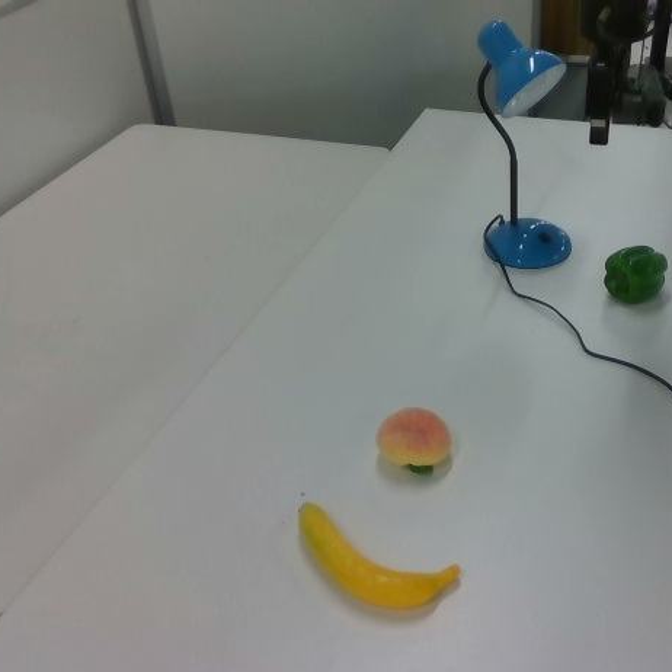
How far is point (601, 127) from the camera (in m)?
1.025
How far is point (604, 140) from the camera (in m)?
1.041
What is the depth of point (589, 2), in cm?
96.7
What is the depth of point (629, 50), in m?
1.025
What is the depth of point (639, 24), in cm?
97.3
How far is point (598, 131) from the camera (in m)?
1.030
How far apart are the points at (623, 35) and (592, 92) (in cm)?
6.8
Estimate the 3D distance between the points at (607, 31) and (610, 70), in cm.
4.5
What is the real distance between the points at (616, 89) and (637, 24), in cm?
7.3
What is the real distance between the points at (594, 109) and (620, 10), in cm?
10.6
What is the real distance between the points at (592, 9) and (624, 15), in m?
0.035
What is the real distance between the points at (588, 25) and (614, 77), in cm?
6.8
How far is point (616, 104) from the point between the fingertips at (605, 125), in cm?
4.5
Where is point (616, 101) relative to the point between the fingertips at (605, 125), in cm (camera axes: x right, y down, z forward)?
1.7, -3.6, 2.2
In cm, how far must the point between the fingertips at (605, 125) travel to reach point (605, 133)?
5.2
